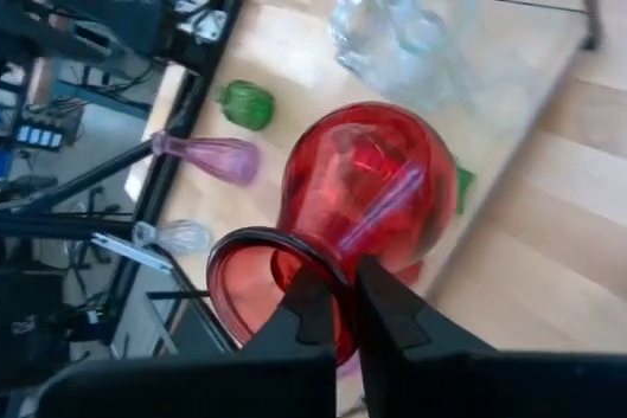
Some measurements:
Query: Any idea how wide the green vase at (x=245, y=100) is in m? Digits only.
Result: 0.059
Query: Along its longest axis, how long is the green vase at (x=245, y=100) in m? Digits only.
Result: 0.084
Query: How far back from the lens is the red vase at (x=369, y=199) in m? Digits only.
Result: 0.116
